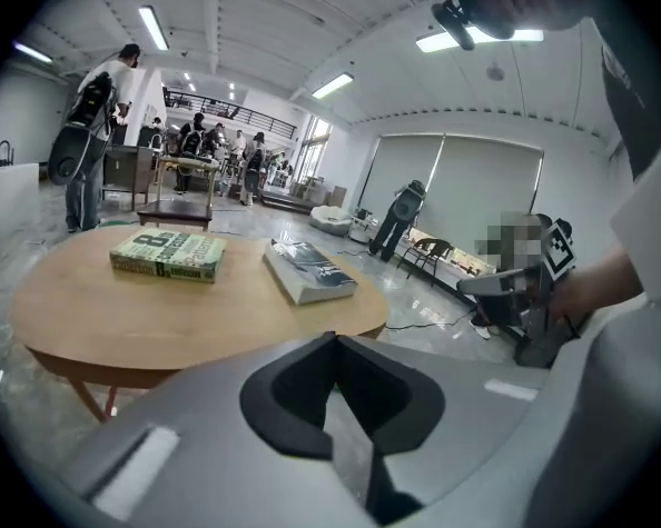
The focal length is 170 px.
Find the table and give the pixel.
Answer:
[147, 317]

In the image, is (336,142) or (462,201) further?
(336,142)

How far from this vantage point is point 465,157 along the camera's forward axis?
2.066 meters

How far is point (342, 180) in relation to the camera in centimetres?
438.3

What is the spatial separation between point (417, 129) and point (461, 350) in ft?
12.541

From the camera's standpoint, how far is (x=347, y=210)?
4.181m

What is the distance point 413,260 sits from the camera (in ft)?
9.197

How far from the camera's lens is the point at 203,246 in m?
0.391

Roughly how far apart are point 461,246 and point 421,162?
5.955ft

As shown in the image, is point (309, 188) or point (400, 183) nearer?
point (400, 183)

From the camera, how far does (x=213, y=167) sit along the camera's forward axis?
854 mm

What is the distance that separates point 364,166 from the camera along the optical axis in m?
3.764

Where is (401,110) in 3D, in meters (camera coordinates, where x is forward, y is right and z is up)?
(2.539, 1.457, 3.164)

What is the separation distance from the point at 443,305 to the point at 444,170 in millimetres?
2345

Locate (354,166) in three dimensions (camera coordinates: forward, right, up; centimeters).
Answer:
(400.2, 62.4, 257.7)

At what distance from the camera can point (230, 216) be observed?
2273 mm

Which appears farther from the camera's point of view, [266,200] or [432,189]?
[266,200]

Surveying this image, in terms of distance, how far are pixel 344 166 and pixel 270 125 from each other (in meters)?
4.300
